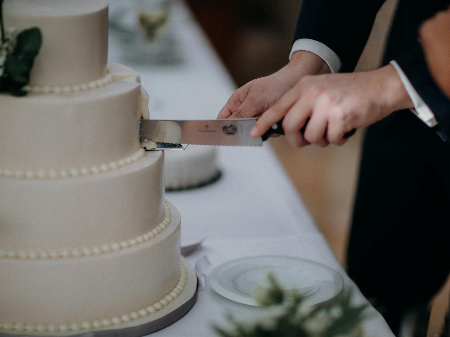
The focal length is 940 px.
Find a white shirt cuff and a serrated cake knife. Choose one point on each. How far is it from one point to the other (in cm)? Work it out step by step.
White shirt cuff: pixel (416, 99), depth ≈ 125.0 cm
Serrated cake knife: pixel (203, 133), depth ≈ 126.3 cm
Difference in the image plane ≈ 28.7 cm
Depth difference = 126.3 - 125.0 = 1.3 cm
Straight-line distance = sqrt(difference in the image plane^2 + depth difference^2) = sqrt(28.7^2 + 1.3^2) = 28.7 cm
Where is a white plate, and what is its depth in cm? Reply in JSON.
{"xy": [284, 273], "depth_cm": 129.8}
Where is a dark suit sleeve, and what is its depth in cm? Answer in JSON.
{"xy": [433, 96], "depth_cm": 123.7}
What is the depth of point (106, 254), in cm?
115.6
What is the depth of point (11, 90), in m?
1.100
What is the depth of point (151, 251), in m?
1.193
